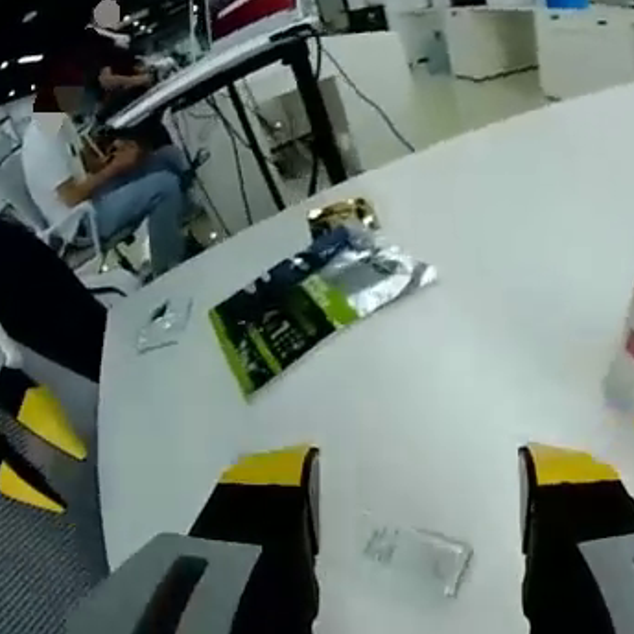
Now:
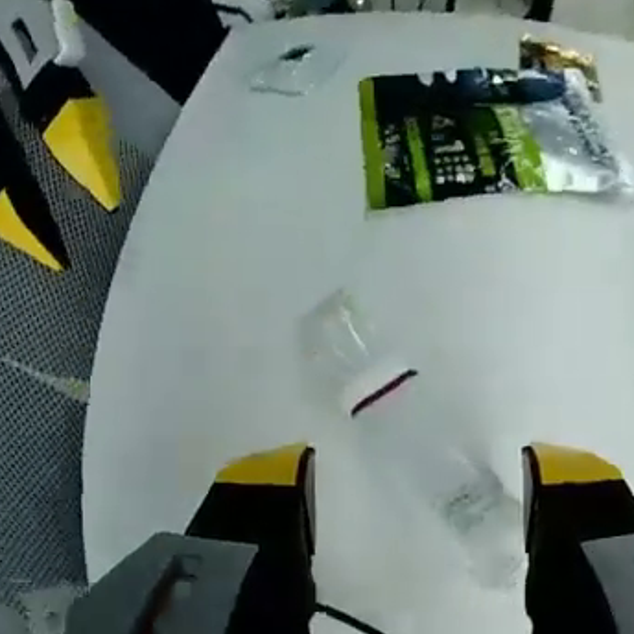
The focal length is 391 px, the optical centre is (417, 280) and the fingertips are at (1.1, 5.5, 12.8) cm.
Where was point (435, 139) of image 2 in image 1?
[269, 329]
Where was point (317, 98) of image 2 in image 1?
[186, 339]
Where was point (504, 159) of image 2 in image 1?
[319, 316]
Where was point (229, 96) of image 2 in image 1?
[126, 365]
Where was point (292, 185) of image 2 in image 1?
[193, 406]
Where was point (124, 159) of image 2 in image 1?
[77, 427]
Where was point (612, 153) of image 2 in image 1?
[401, 261]
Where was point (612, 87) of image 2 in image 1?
[387, 210]
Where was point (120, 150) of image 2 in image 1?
[72, 420]
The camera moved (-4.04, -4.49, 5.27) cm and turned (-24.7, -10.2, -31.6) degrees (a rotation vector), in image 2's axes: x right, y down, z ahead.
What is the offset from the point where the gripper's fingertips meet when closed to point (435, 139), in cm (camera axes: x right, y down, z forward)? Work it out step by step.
Match in image 1: (269, 329)
Lens distortion: too large to triangulate
Depth by eye ≈ 20.3 cm
Right of the camera ≈ 1.0 cm
Down from the camera ≈ -7.7 cm
From the fingertips = (right, down, depth) - fingertips = (1.0, -7.7, 20.3) - (1.1, 5.5, 12.8) = (-0.1, -13.2, 7.5) cm
Is that point where the fingertips would close? no
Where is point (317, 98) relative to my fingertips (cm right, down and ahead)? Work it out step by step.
Match in image 1: (186, 339)
Lens distortion: too large to triangulate
Depth by eye ≈ 22.1 cm
Right of the camera ≈ -6.3 cm
Down from the camera ≈ -11.4 cm
From the fingertips = (right, down, depth) - fingertips = (-6.3, -11.4, 22.1) - (1.1, 5.5, 12.8) = (-7.4, -16.9, 9.3) cm
Is that point where the fingertips would close? no
